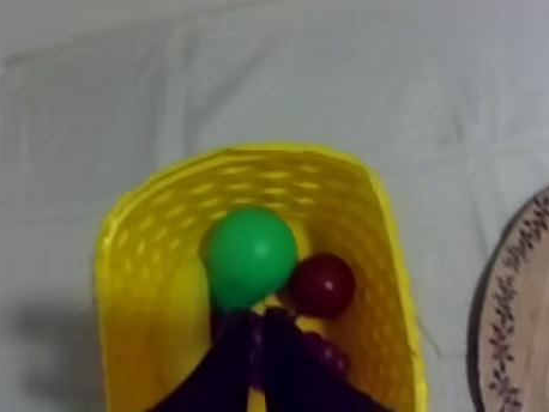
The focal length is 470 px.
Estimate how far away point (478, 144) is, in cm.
39.7
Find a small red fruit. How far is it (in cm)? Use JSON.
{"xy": [323, 279], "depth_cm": 33.4}
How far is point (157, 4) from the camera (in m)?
0.49
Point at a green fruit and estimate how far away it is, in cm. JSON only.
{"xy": [252, 243], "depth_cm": 33.4}
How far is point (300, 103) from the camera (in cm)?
44.7
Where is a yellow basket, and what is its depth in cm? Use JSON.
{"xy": [300, 180], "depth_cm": 33.2}
